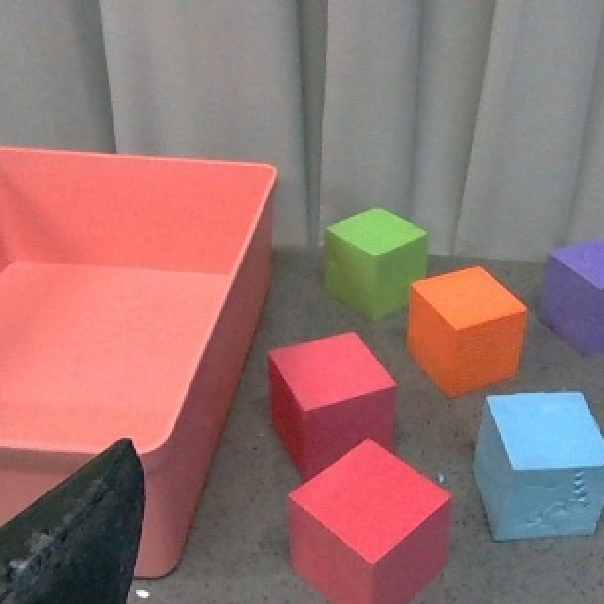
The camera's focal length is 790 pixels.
Moving the purple cube @ column 599, row 287 horizontally to reach the pink cube @ column 370, row 522: right or left?
left

In this gripper camera view, is the pink cube @ column 370, row 522 narrow enough to fit between fingers that open to 39 millimetres? Answer yes or no.
no

quick depth q: does the purple cube @ column 599, row 287 need to go farther from the cam or closer to the cam to get to the pink cube @ column 370, row 522?
closer

To place the purple cube @ column 599, row 287 at the pink cube @ column 370, row 522, would a person move it down or up in the picture?
down

